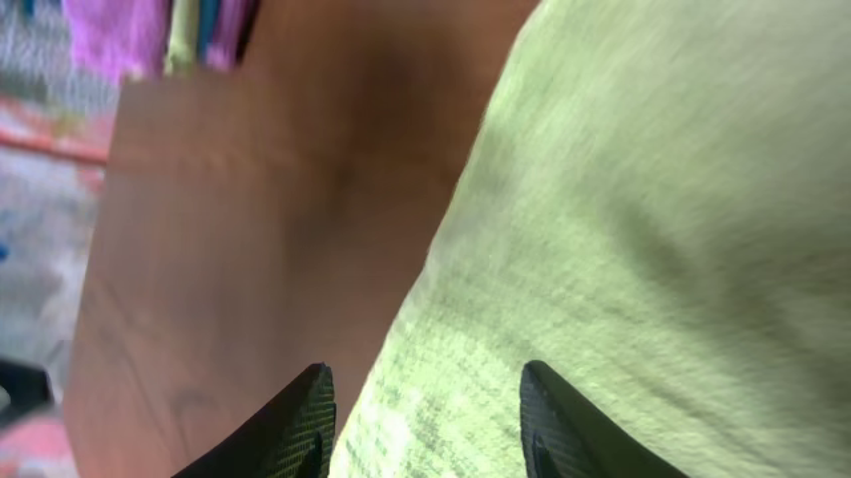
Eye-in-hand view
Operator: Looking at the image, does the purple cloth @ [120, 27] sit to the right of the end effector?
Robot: no
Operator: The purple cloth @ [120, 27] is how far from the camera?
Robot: roughly 35.5cm
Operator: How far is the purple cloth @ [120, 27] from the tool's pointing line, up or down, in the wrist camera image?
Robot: 8.3cm up
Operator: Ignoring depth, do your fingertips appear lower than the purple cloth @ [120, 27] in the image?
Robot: yes
